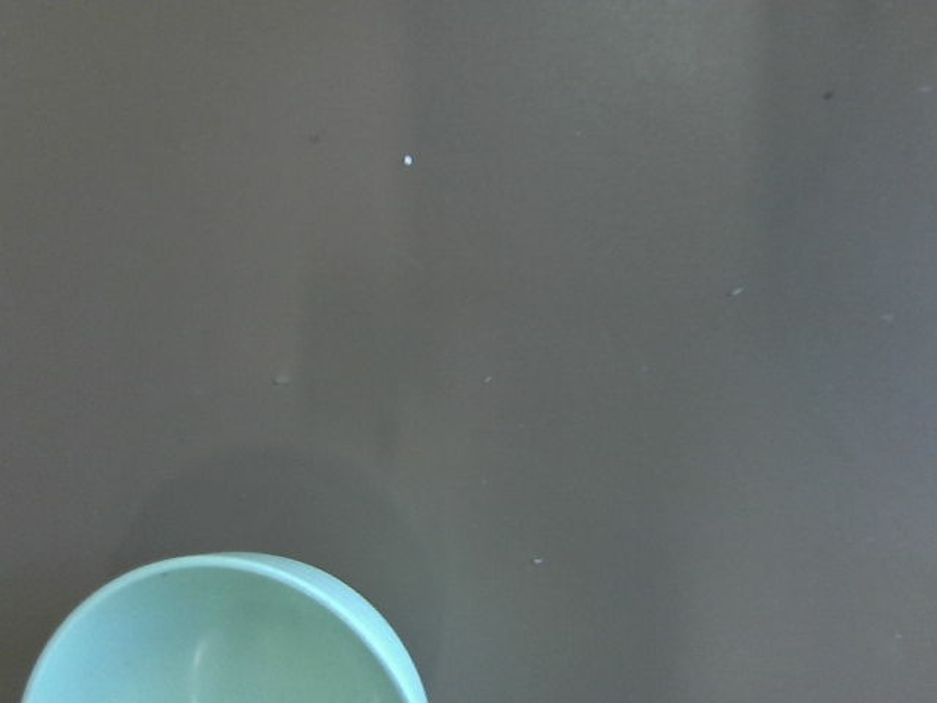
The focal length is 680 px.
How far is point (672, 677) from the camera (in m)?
0.24
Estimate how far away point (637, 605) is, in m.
0.24
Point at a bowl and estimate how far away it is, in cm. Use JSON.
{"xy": [207, 629], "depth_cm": 25.5}
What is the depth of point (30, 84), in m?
0.28
